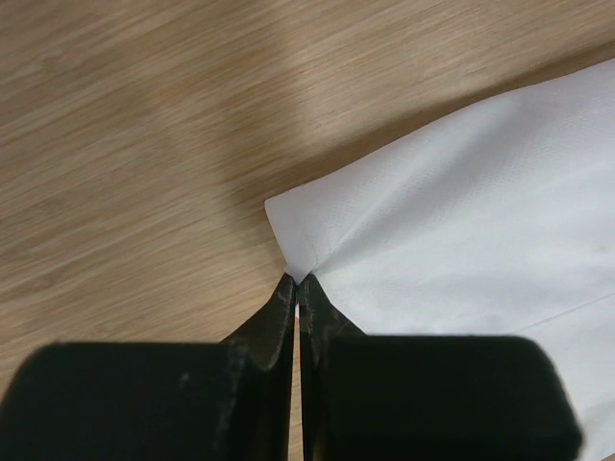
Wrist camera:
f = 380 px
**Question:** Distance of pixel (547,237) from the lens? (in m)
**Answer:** around 0.169 m

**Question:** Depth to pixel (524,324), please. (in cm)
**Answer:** around 19.8 cm

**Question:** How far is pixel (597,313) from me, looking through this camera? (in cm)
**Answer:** around 20.0 cm

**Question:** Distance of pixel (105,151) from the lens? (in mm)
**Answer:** around 136 mm

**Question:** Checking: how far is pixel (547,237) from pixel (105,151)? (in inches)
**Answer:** around 7.4 in

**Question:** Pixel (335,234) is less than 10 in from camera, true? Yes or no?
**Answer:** yes

